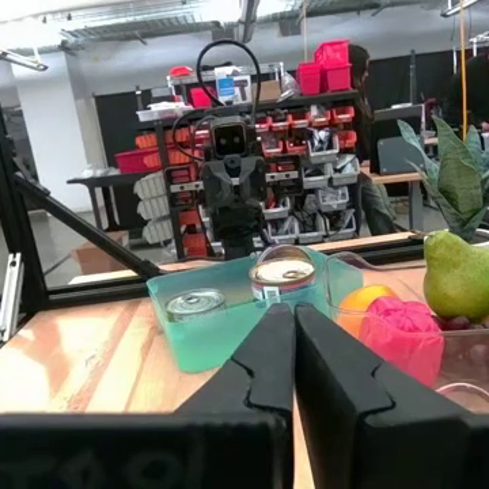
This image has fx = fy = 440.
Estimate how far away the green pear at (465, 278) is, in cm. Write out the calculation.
Real span: about 7.0 cm
Edges: (465, 242), (465, 315)
Apparent span = 315 - 242 = 73 px
Depth = focal length * real span / apparent span = 440 * 7.0 / 73 = 42.2 cm
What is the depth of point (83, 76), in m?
4.660
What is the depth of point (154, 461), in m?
0.036
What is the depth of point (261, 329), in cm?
8.8
